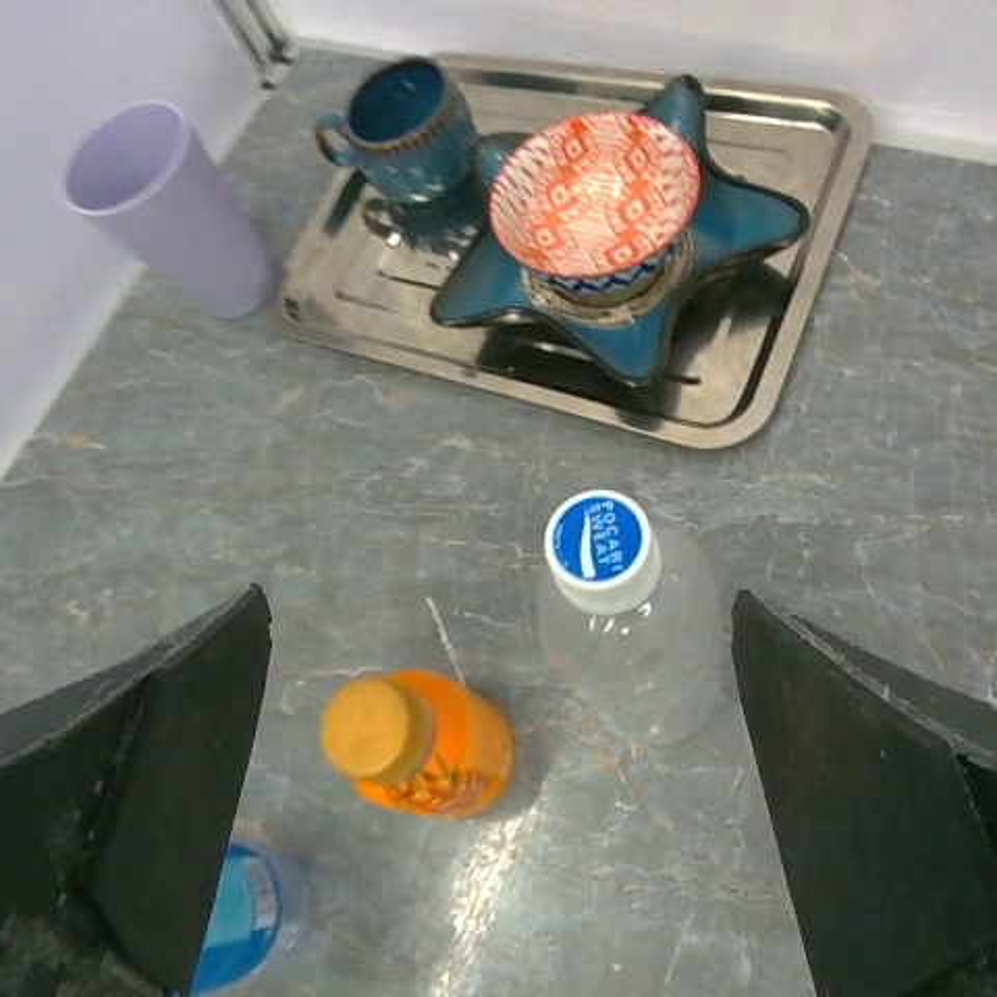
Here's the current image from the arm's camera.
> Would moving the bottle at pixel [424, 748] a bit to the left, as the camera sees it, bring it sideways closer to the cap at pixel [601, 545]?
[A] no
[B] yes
A
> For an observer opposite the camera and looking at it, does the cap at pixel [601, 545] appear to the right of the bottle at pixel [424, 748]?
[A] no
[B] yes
A
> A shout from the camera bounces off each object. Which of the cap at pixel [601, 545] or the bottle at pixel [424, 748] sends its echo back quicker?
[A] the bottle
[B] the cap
B
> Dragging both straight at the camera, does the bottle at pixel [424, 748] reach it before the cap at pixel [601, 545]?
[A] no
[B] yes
A
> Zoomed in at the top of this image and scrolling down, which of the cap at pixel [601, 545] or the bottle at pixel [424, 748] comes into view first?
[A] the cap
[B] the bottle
A
